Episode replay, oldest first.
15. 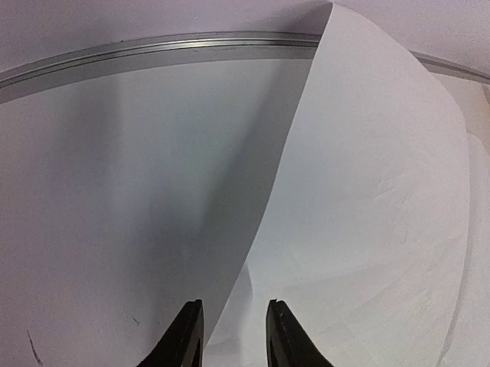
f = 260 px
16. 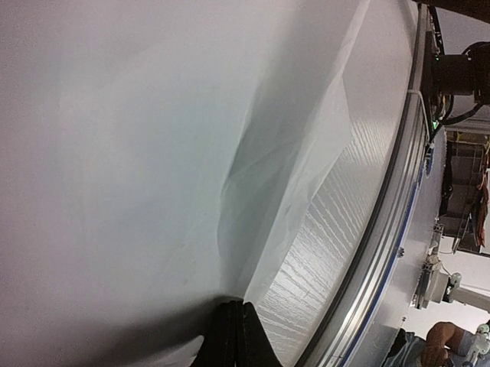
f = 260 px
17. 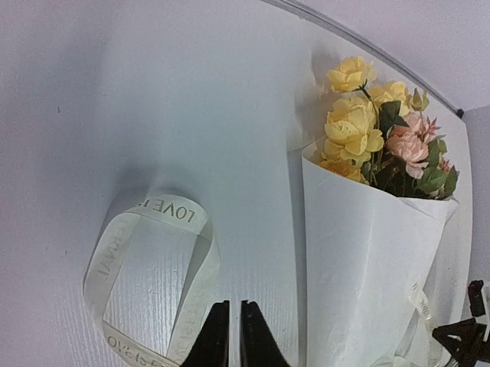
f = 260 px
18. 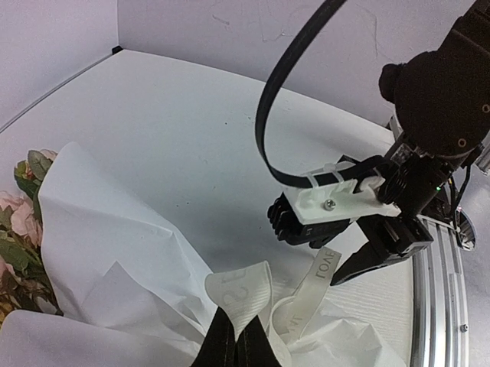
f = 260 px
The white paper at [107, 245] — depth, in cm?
17.3
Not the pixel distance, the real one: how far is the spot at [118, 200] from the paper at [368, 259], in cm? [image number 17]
21.1
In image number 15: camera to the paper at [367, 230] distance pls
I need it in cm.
18.6
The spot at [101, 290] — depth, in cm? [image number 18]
16.2
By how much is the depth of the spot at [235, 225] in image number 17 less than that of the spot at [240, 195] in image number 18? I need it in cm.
10.8
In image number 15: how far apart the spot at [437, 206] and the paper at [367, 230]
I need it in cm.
10.4
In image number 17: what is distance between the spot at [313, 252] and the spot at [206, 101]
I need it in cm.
16.7
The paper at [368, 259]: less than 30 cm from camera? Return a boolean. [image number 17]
True
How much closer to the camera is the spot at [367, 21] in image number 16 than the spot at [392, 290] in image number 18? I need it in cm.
10.3
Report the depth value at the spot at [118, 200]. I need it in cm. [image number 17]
18.2
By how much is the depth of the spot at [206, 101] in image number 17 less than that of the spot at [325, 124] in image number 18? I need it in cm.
25.4
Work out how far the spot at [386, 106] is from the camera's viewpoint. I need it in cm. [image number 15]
22.8
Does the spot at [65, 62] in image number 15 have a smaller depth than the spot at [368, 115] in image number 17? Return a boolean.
True
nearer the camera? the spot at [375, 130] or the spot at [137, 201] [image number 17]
spot at [137, 201]
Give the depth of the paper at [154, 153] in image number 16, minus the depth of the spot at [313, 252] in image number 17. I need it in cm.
-15.9
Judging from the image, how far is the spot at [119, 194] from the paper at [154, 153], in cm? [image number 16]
1.5
